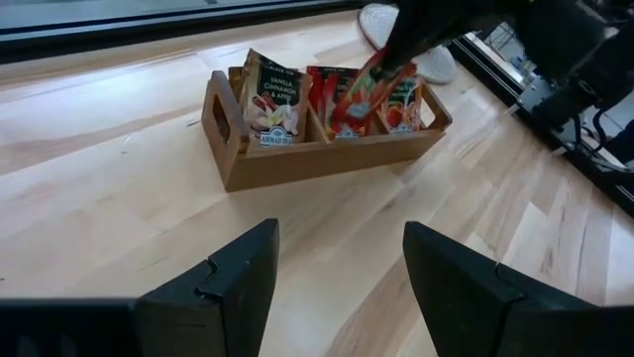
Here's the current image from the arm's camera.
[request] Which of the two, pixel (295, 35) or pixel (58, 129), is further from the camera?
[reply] Pixel (295, 35).
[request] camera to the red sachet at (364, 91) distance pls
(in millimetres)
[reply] About 297 millimetres.
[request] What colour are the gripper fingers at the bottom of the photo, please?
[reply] They are black.
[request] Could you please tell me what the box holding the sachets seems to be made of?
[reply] The box seems to be made of wood.
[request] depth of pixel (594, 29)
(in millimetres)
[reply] About 164 millimetres.
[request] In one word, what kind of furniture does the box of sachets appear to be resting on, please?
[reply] Table
